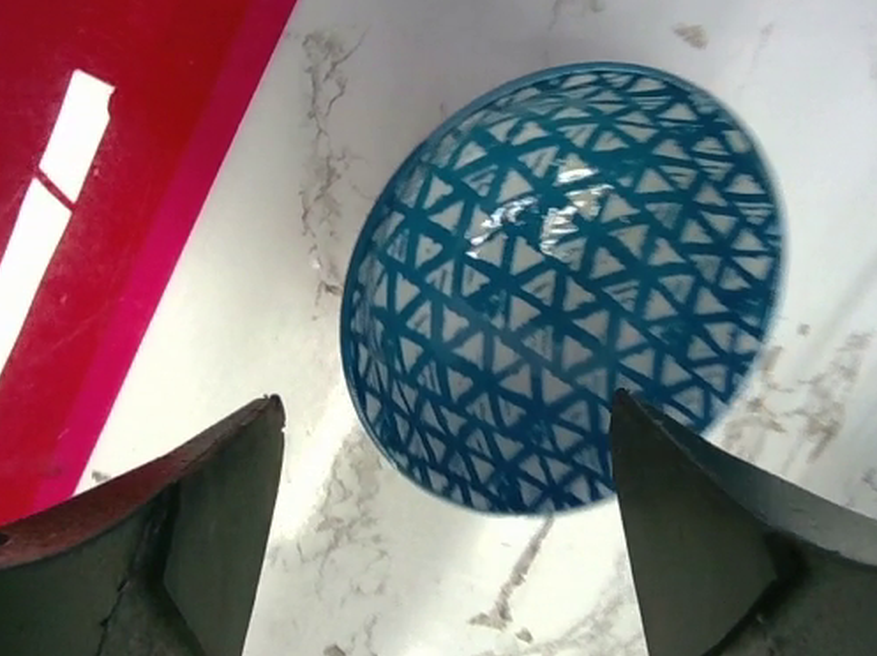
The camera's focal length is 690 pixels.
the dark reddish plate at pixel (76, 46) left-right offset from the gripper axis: left 8.9 cm
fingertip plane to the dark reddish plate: 7.6 cm
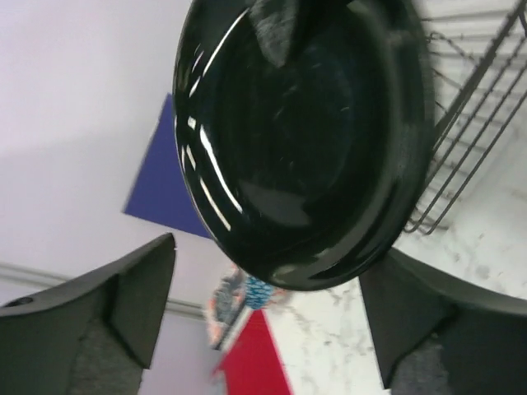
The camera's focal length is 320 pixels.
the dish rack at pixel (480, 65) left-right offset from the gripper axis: right 18.1 cm
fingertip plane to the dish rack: 17.7 cm
